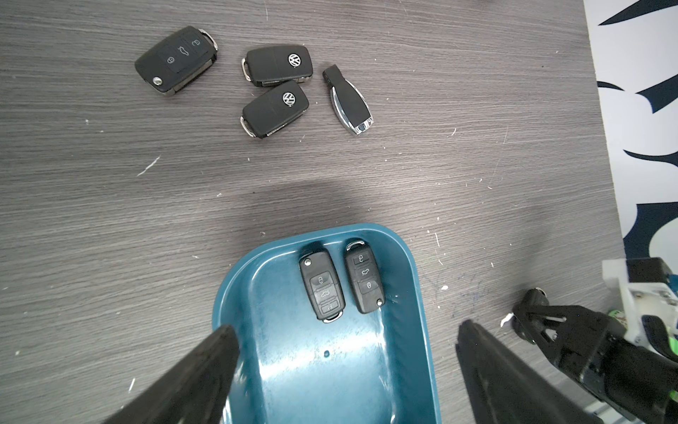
Operator: Determine whether point (270, 219) or the storage box near (414, 278) is closer to the camera.
Robot: storage box near (414, 278)
Operator: Depth reading at point (354, 230), in cm? Leave out the unit.
Robot: 19.9
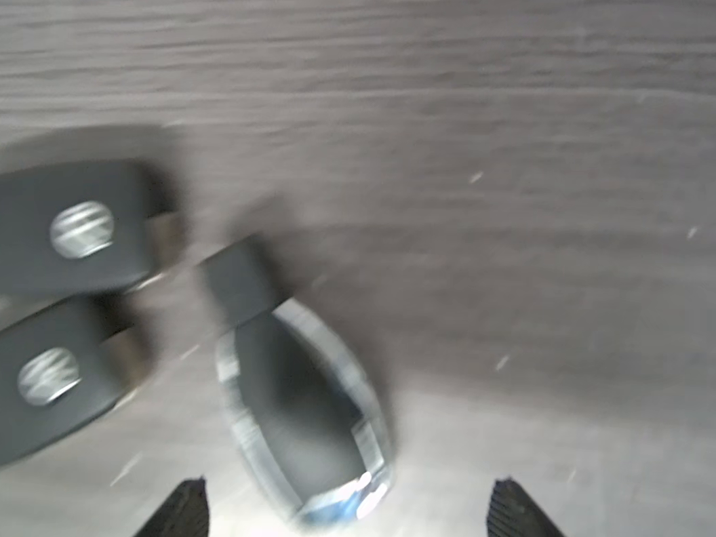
Operator: Depth reading at the chrome-edged car key near (300, 402), in cm? Leave out the unit.
Robot: 11.7
